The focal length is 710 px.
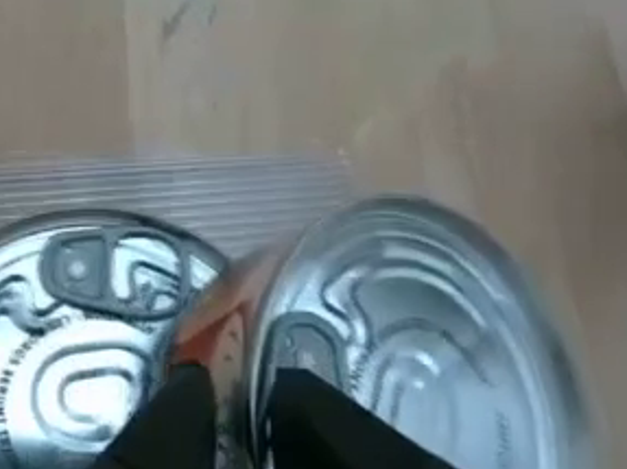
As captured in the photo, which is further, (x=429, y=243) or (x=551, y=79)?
(x=551, y=79)

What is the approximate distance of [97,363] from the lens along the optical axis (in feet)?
0.417

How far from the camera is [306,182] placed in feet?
0.699

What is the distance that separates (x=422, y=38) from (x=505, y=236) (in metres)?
0.073

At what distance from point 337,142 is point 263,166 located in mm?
27

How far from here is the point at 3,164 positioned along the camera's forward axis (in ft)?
0.578

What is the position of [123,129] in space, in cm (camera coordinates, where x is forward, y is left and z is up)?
(19.4, 5.4, 3.0)

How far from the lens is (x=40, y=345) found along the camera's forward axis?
0.125m

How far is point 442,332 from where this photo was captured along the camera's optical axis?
0.399 ft

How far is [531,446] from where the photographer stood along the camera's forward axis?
124 mm

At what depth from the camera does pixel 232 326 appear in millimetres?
106

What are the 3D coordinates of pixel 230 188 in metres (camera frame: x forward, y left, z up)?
(0.202, 0.024, 0.013)

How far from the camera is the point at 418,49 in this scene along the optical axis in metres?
0.251

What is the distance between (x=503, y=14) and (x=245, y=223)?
0.441 ft

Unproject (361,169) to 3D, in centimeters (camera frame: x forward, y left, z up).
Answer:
(22.3, -1.3, 2.0)

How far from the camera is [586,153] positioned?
0.264 metres

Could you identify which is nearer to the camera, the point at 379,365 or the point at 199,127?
the point at 379,365

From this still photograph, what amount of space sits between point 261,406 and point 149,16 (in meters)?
0.153

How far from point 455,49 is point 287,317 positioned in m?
0.177

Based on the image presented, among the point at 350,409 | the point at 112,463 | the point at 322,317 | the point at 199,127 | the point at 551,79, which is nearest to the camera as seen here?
the point at 112,463

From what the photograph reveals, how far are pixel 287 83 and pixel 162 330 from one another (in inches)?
4.42

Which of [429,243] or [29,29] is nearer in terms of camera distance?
[429,243]

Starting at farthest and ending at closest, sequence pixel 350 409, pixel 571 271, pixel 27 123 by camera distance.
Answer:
pixel 571 271 → pixel 27 123 → pixel 350 409
